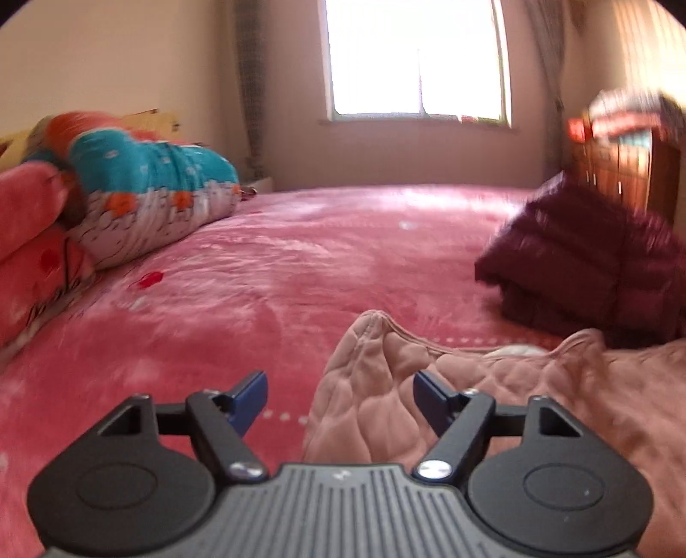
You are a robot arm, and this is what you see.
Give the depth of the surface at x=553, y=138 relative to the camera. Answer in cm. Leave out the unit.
171.7
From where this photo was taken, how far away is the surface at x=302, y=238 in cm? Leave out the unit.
69.3
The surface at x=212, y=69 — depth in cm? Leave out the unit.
169.9
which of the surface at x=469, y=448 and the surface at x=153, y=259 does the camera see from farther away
surface at x=153, y=259
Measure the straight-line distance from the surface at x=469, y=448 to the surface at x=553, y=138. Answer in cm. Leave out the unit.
253.8
